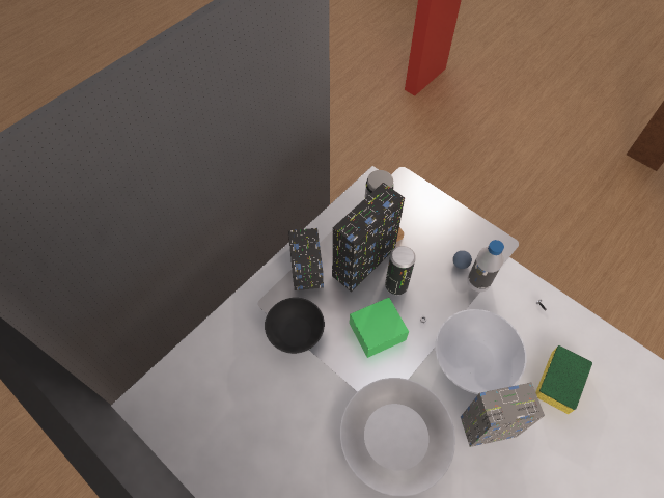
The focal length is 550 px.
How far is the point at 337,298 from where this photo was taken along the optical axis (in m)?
1.229

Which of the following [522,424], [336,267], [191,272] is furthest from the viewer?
[191,272]

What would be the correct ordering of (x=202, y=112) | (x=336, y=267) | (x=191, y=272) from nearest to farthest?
(x=202, y=112), (x=336, y=267), (x=191, y=272)

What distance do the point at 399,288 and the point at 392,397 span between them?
0.237 metres

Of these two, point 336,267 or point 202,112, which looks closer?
point 202,112

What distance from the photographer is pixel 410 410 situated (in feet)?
3.595

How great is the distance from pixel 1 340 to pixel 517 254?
197.2 cm

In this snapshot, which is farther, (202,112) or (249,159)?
(249,159)

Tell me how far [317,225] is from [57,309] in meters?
0.595

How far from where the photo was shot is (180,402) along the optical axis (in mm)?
1109

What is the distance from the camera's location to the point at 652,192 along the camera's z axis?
7.808 ft

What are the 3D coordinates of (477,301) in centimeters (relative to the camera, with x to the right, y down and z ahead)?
(32.8, 11.8, 122.8)

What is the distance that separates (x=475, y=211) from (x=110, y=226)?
165.7 centimetres

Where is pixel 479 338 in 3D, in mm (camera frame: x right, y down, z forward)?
(319, 194, 1175)

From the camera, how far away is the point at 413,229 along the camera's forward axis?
132.5 centimetres

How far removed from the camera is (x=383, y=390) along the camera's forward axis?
1105 mm

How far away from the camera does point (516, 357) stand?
112.6 cm

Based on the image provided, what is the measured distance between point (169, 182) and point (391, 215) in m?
0.454

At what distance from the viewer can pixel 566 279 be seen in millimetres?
2156

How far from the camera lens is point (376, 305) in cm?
116.4

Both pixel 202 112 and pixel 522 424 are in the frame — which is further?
pixel 202 112

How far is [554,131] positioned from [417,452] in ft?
6.528

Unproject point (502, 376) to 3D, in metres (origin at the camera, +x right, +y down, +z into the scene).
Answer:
(0.351, 0.262, 1.122)
